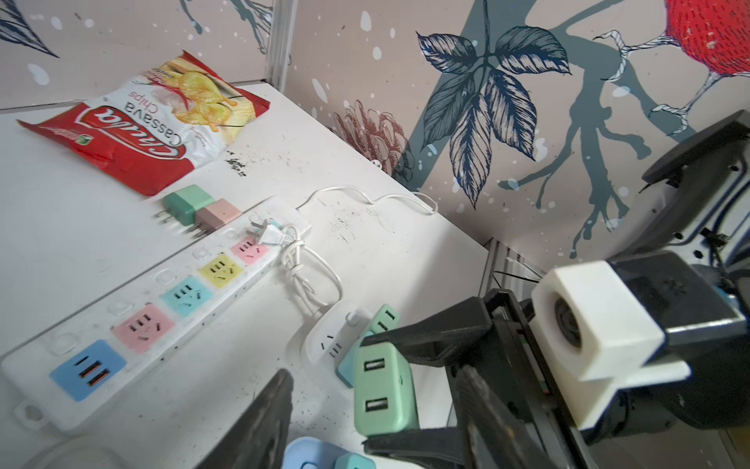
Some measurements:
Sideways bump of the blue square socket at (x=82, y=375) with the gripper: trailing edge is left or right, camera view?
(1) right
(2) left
(1) right

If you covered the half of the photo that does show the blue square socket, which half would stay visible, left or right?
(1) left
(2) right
(2) right

